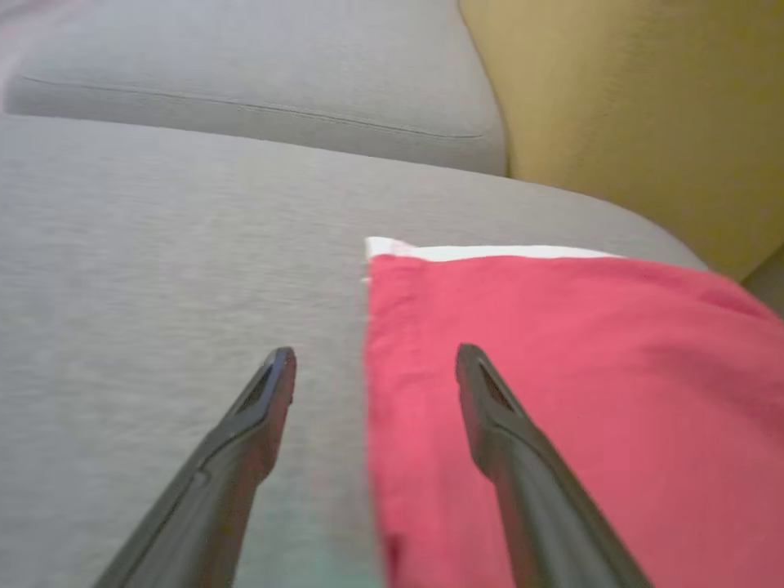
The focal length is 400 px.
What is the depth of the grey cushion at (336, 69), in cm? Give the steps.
Real size ≈ 51.3 cm
Opposite edges: (57, 34), (490, 89)
Apparent size = √((490 − 57)² + (89 − 34)²) = 436 px
Depth = focal length × real size / apparent size = 400 × 51.3 / 436 = 47.1 cm
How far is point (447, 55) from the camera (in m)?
0.547
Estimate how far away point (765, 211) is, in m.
0.387
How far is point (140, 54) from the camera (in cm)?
40.8
